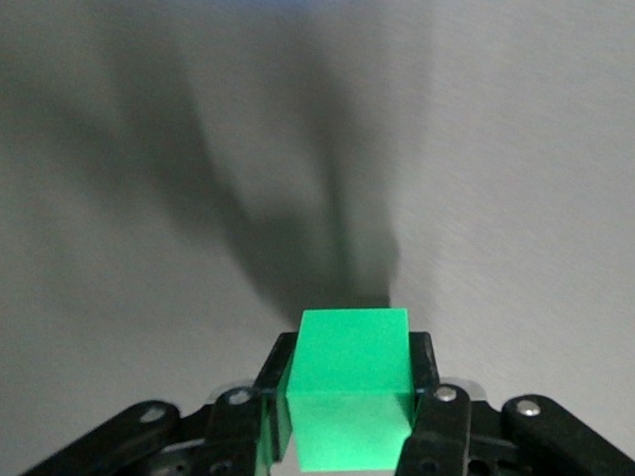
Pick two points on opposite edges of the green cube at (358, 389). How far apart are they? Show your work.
True span ~ 3.3 cm
Edge pixels: (286, 391), (412, 388)
Span in the image = sqrt((412 - 286)**2 + (391 - 388)**2) = 126 px
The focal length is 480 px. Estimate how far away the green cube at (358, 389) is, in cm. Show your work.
Distance from the camera = focal length * true span / span in the image = 480 * 3.3 / 126 = 12.6 cm
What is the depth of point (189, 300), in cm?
16.3
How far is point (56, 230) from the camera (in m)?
0.144
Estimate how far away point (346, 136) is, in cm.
14.1
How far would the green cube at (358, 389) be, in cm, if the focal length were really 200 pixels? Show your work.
Distance from the camera = focal length * true span / span in the image = 200 * 3.3 / 126 = 5.2 cm
